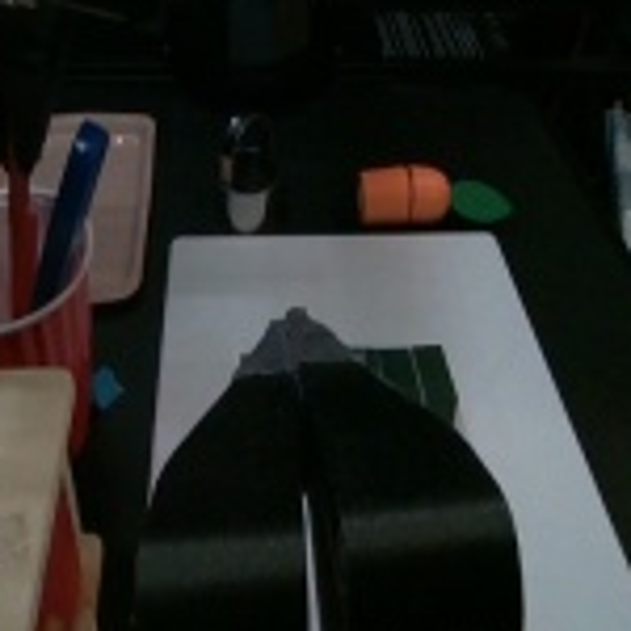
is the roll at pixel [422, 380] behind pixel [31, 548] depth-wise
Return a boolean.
True
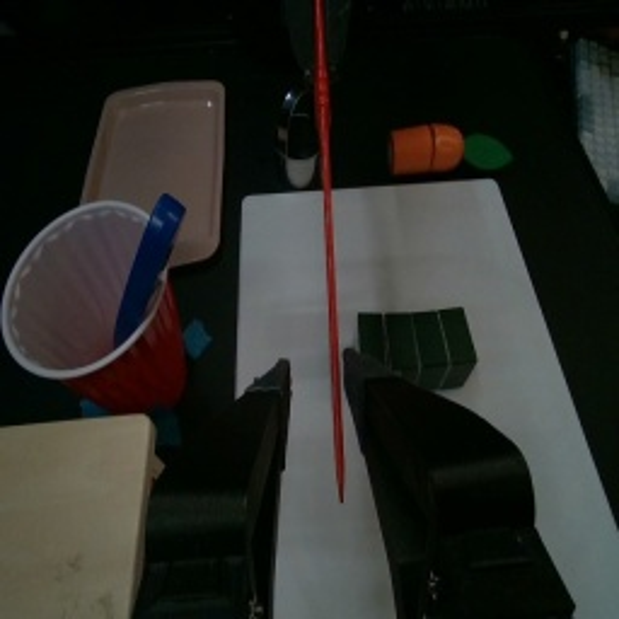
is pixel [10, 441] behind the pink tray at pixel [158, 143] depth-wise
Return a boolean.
False
